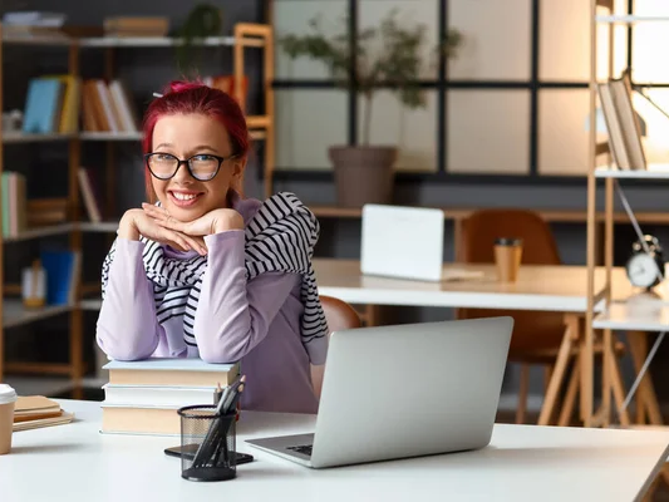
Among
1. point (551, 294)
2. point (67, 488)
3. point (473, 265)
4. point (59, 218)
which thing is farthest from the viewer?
point (59, 218)

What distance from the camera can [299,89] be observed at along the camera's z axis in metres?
5.94

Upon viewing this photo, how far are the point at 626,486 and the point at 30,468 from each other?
2.70 ft

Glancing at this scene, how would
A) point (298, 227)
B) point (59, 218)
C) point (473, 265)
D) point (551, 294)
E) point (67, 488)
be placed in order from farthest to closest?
point (59, 218)
point (473, 265)
point (551, 294)
point (298, 227)
point (67, 488)

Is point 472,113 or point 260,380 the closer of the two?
point 260,380

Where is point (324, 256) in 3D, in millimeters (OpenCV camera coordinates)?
(-48, 27, 5902)

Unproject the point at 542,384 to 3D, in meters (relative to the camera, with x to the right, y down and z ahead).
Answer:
(0.97, 0.62, 5.78)

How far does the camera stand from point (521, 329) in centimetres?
460

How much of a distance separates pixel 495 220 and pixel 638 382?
4.74 feet

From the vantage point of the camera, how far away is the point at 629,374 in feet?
18.3

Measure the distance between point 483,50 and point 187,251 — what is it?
390cm

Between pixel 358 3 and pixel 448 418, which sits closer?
pixel 448 418

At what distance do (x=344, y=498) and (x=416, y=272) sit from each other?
94.6 inches

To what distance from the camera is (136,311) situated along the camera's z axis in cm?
204

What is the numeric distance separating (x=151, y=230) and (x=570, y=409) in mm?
2667

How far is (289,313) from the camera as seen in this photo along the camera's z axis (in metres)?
2.24

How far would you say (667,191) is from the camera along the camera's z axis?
218 inches

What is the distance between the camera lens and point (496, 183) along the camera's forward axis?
5.76m

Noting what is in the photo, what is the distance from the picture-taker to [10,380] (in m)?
5.41

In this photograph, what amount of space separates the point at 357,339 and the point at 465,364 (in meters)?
0.20

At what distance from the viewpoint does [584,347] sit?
4001mm

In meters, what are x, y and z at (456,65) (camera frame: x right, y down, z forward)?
(0.57, -0.87, 5.79)

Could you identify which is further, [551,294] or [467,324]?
[551,294]
